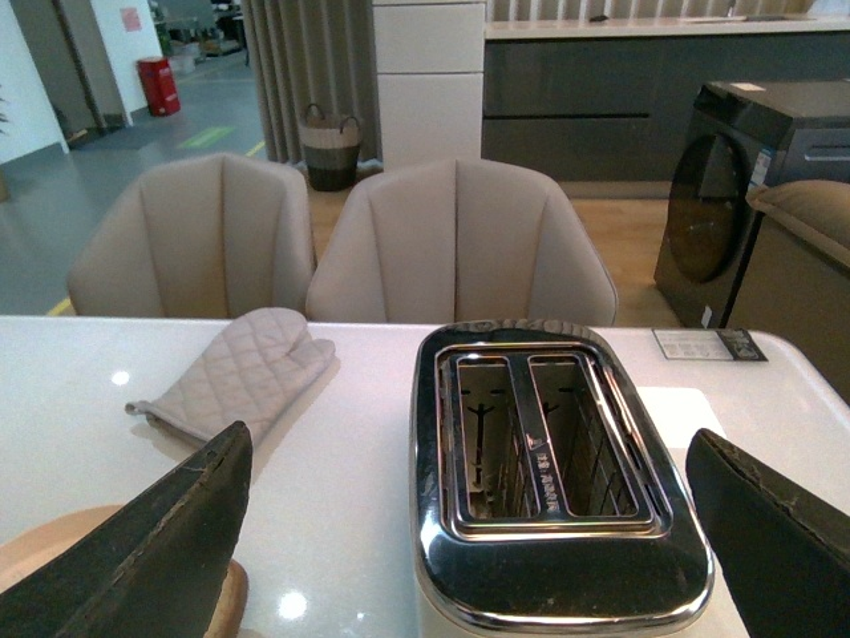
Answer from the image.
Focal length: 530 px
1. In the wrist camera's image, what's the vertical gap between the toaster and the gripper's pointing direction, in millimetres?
Around 157 millimetres down, I think.
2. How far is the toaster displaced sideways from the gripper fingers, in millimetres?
Approximately 59 millimetres right.
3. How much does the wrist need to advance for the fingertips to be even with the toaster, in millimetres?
I'd say 107 millimetres.
